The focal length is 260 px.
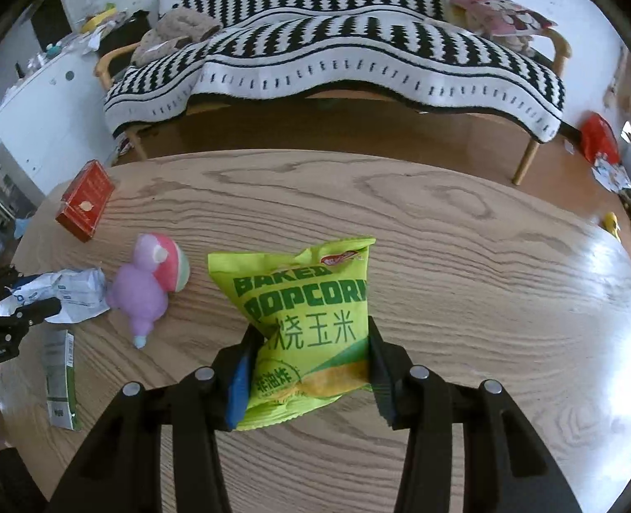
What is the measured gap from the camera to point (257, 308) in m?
0.094

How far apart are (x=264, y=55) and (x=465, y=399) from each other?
740 mm

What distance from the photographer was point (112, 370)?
0.471 ft

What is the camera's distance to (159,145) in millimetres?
1148

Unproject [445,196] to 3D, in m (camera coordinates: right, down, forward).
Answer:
(0.108, -0.050, 0.188)

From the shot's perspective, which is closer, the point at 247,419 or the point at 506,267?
the point at 247,419

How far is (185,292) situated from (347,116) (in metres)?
1.145

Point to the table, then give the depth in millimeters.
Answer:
(477,282), 151 millimeters

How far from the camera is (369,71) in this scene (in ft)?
1.654

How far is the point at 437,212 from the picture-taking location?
182mm

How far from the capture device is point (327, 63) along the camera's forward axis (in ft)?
1.653

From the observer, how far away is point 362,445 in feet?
0.372

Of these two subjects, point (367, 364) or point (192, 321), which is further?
point (192, 321)

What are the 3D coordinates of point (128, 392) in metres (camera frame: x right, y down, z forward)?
(-0.061, 0.044, 0.057)

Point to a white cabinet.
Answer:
(41, 116)

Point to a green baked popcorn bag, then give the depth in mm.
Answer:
(307, 319), 91 mm

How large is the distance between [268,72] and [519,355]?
0.729 metres

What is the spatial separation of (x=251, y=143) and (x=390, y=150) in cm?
59.9

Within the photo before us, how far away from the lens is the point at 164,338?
6.12 inches

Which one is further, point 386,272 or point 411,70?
point 411,70
